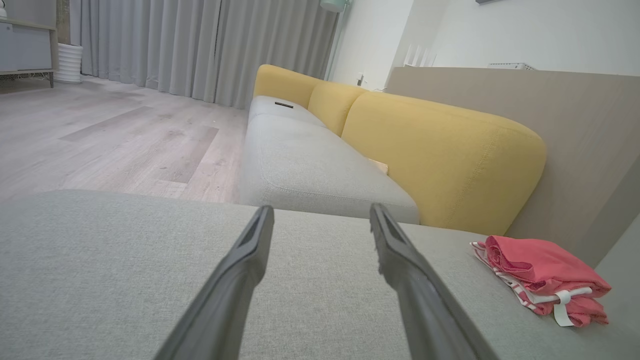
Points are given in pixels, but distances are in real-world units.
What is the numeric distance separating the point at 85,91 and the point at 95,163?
179.7 cm

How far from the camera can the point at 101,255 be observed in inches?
10.26

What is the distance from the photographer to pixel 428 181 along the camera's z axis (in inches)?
34.60

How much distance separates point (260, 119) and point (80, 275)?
129.7 cm

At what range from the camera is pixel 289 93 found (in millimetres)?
2788

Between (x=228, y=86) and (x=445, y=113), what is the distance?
3.287 m

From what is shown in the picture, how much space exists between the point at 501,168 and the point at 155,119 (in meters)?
2.366

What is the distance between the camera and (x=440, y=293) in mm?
64

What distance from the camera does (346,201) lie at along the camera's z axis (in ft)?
2.348

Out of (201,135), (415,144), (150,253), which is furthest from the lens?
(201,135)

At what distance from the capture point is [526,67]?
0.952 m

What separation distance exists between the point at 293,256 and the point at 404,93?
1665 mm

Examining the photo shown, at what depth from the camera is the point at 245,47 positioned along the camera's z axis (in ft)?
10.695

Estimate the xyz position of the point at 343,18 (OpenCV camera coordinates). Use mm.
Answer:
(310, -2296, 3198)

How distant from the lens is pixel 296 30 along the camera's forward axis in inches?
130.21

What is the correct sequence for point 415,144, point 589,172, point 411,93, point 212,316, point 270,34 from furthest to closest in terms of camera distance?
point 270,34
point 411,93
point 415,144
point 589,172
point 212,316

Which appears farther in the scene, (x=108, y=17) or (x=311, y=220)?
(x=108, y=17)

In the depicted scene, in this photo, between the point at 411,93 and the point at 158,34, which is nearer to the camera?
the point at 411,93

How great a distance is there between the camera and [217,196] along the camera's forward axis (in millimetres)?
1166

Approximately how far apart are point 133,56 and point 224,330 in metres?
4.170

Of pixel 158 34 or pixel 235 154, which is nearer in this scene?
pixel 235 154

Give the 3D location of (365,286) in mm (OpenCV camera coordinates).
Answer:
(60, 125, 318)

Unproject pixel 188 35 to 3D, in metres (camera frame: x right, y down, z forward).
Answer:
(-1.672, -1.989, 3.035)
